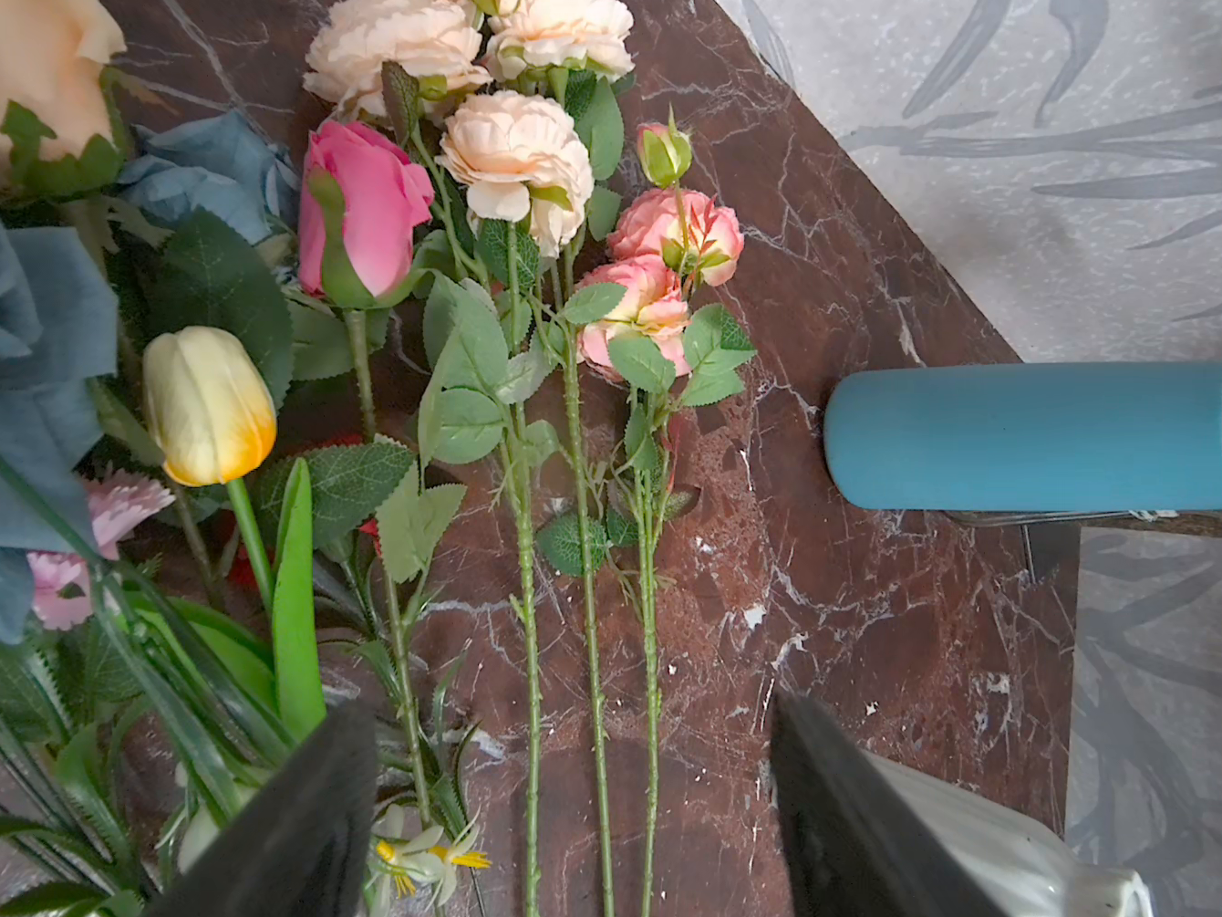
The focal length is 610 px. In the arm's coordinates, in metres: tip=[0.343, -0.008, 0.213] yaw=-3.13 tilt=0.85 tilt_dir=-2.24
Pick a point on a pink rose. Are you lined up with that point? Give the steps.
Pink rose: at (388, 187)
Going straight down, the gripper lands at: (298, 577)
Error right in the picture ~ 0.002 m
Error up in the picture ~ 0.128 m
Picture right, in the arm's axes = (cos(yaw), sin(yaw)) = (cos(-3.13), sin(-3.13)) = (-1.000, -0.012)
Picture up, in the arm's axes = (-sin(yaw), cos(yaw)) = (0.012, -1.000)
Move = error right * picture right + error up * picture up = 0.002 * (-1.000, -0.012) + 0.128 * (0.012, -1.000) = (0.000, -0.128) m
Target = tip + move = (0.343, -0.008) + (0.000, -0.128) = (0.343, -0.136) m
Length of the move = sqrt(0.000**2 + (-0.128)**2) = 0.128 m
Lined up (within 0.02 m)? 0.128 >= 0.02, so no
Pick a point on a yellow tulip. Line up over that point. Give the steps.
Yellow tulip: at (211, 411)
Going straight down, the gripper lands at: (298, 577)
Error right in the picture ~ -0.043 m
Error up in the picture ~ 0.056 m
Picture right, in the arm's axes = (cos(yaw), sin(yaw)) = (cos(-3.13), sin(-3.13)) = (-1.000, -0.012)
Picture up, in the arm's axes = (-sin(yaw), cos(yaw)) = (0.012, -1.000)
Move = error right * picture right + error up * picture up = -0.043 * (-1.000, -0.012) + 0.056 * (0.012, -1.000) = (0.044, -0.055) m
Target = tip + move = (0.343, -0.008) + (0.044, -0.055) = (0.387, -0.063) m
Length of the move = sqrt(0.044**2 + (-0.055)**2) = 0.070 m
Already lined up (within 0.02 m)? 0.070 >= 0.02, so no
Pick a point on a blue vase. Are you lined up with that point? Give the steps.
Blue vase: at (989, 438)
Going straight down, the gripper lands at: (298, 577)
Error right in the picture ~ 0.366 m
Error up in the picture ~ 0.059 m
Picture right, in the arm's axes = (cos(yaw), sin(yaw)) = (cos(-3.13), sin(-3.13)) = (-1.000, -0.012)
Picture up, in the arm's axes = (-sin(yaw), cos(yaw)) = (0.012, -1.000)
Move = error right * picture right + error up * picture up = 0.366 * (-1.000, -0.012) + 0.059 * (0.012, -1.000) = (-0.365, -0.063) m
Target = tip + move = (0.343, -0.008) + (-0.365, -0.063) = (-0.022, -0.071) m
Length of the move = sqrt((-0.365)**2 + (-0.063)**2) = 0.370 m
Lined up (within 0.02 m)? 0.370 >= 0.02, so no
